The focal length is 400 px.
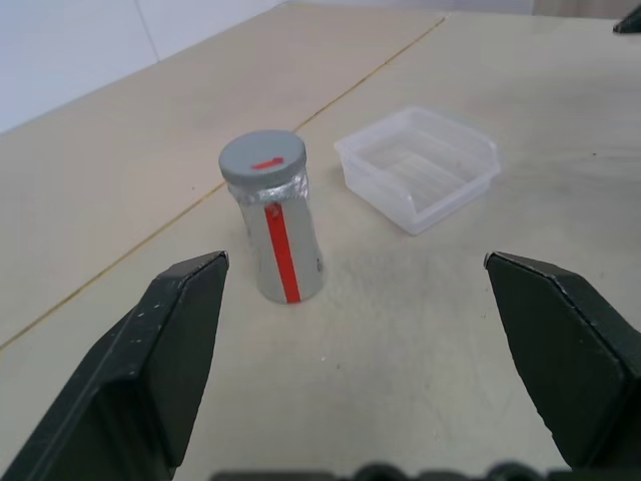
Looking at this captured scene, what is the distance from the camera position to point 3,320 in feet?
0.965

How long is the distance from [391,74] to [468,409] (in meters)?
0.445

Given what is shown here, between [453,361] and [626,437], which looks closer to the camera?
[626,437]

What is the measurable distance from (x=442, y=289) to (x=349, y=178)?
132 mm

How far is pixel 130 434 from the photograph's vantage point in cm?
6.1

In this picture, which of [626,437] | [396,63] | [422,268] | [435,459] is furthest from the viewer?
[396,63]

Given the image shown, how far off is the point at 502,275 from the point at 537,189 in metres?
0.272

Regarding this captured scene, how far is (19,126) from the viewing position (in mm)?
568

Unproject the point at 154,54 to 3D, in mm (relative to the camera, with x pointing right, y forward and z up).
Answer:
(-291, 682, 326)

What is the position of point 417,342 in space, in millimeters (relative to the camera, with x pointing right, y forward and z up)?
(59, 242, -62)

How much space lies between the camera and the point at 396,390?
22.2 centimetres

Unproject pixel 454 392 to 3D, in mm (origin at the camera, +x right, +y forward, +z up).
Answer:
(73, 217, -84)

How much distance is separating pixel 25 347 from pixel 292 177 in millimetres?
228

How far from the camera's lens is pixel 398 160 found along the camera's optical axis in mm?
376

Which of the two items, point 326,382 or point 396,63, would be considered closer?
point 326,382

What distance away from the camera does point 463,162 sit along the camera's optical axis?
34.6 cm

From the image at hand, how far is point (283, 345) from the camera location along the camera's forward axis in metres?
0.251

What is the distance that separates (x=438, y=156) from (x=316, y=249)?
170 millimetres

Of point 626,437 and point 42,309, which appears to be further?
point 42,309

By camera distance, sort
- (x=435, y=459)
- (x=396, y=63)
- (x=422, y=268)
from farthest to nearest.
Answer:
(x=396, y=63) > (x=422, y=268) > (x=435, y=459)

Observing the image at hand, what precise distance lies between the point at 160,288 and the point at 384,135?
0.333 m

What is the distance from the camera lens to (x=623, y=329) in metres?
0.064

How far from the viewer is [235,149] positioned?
232 mm
